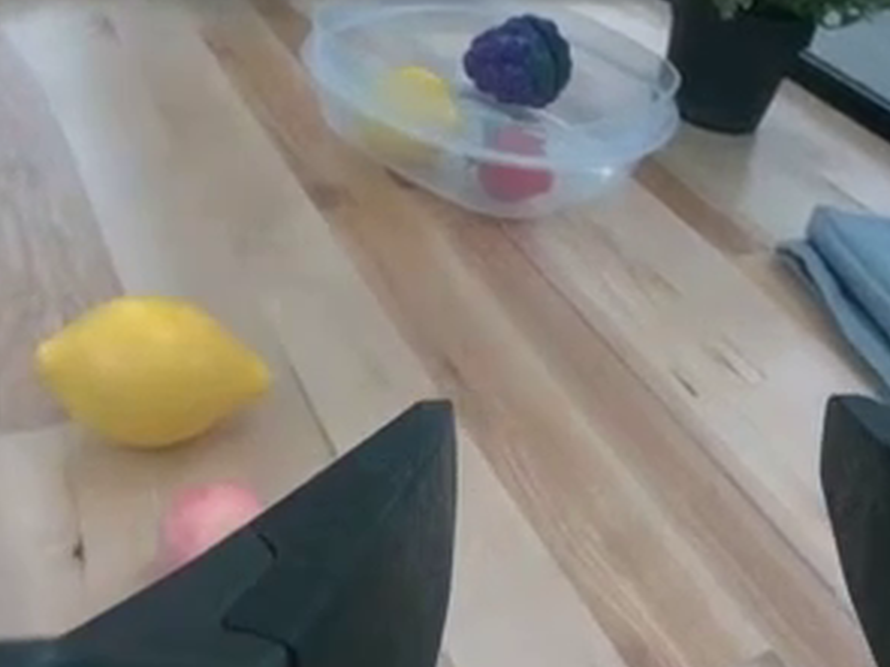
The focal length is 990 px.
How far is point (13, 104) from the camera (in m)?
0.44
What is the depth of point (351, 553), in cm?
7.0
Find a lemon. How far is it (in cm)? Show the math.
Pixel: (155, 375)
Edge pixels: (75, 421), (216, 323)
Apparent size = √((216 - 75)² + (421 - 323)²) = 172 px
Real size ≈ 4.5 cm
Distance = focal length · real size / apparent size = 990 · 4.5 / 172 = 25.9 cm
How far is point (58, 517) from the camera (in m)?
0.26
